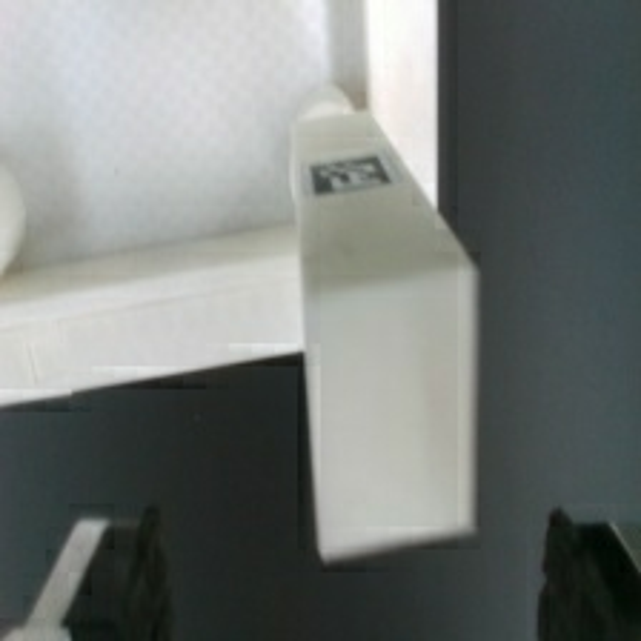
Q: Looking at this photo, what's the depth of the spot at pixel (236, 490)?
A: 26.0 cm.
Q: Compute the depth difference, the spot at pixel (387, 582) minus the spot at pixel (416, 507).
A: 19.2 cm.
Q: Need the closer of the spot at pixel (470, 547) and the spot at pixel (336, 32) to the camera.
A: The spot at pixel (336, 32).
